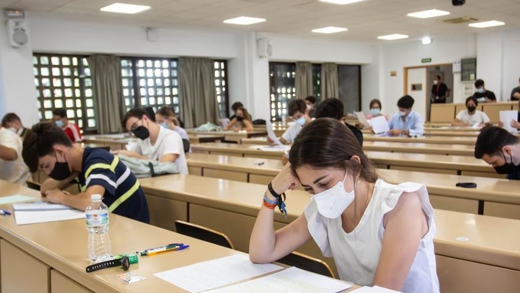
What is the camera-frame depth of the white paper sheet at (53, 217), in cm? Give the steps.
Edges: (14, 217), (85, 215)
True size across the line of sight ≈ 32.2 cm
Size in the image = √((85 - 14)² + (217 - 215)²) = 71 px
Focal length ≈ 460 px
Distance = focal length · true size / size in the image = 460 · 32.2 / 71 = 208.6 cm
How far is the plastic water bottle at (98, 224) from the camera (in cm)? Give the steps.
Edges: (95, 194), (100, 262)
True size across the line of sight ≈ 24.4 cm
Size in the image = √((100 - 95)² + (262 - 194)²) = 68 px
Distance = focal length · true size / size in the image = 460 · 24.4 / 68 = 165.1 cm
